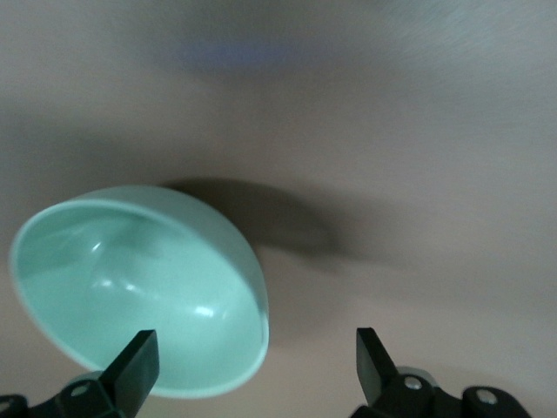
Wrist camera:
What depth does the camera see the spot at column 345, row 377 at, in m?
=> 0.255 metres or so.
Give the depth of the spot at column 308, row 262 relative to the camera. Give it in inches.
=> Estimated at 8.1 inches.
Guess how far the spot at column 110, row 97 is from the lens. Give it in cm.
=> Looks like 17.2 centimetres.
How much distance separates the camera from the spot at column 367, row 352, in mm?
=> It's 128 millimetres away.
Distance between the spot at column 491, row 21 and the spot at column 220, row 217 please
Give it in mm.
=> Best guess: 143 millimetres.
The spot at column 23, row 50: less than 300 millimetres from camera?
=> Yes.
